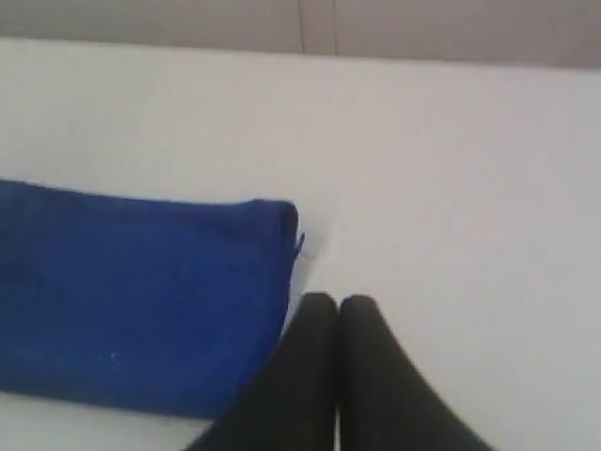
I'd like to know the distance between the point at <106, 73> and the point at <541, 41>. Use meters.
0.540 meters
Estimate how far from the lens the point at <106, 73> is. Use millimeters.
732 millimeters
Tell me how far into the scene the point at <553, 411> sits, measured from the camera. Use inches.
16.3 inches
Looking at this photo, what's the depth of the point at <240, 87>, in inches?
27.2 inches
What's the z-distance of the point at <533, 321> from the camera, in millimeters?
459 millimeters
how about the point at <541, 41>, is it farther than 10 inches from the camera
yep
